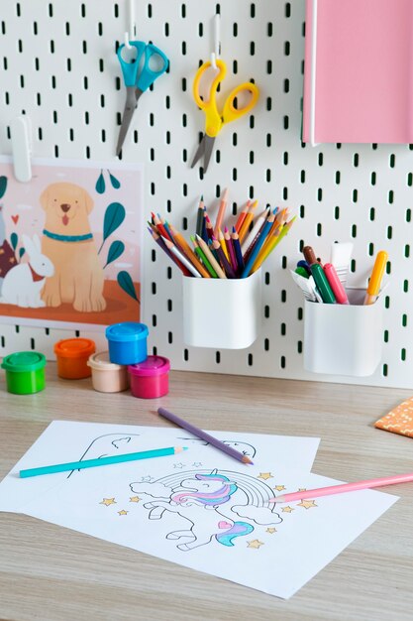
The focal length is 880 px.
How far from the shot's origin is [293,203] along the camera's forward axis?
1.13m

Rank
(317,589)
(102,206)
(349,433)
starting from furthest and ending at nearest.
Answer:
(102,206) > (349,433) > (317,589)

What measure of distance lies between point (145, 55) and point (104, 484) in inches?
21.5

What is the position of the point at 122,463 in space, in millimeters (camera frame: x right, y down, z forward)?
(-90, 164, 945)

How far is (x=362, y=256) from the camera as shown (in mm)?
1124

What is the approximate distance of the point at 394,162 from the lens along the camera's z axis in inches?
42.6

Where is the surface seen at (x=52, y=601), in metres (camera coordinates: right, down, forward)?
(-0.12, 0.24, 0.72)

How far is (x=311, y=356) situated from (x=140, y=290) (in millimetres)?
274

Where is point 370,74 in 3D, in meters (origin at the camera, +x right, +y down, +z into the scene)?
(0.19, -0.27, 1.02)

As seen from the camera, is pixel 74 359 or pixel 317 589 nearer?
pixel 317 589

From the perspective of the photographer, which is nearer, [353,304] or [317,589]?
[317,589]

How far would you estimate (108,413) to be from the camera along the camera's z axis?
1083 mm

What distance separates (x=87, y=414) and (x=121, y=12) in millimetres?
513

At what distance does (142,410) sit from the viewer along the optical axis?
109 centimetres

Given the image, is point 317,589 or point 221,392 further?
point 221,392

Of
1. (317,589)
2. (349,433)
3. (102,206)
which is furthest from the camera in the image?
(102,206)

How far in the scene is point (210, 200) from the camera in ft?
3.81

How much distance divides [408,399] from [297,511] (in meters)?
0.32

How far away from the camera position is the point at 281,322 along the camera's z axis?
1.17 metres

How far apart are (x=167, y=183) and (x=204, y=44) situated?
0.60 feet

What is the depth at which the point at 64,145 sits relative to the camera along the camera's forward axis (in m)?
1.20

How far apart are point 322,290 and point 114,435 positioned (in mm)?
300

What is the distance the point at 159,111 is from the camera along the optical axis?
3.77 feet
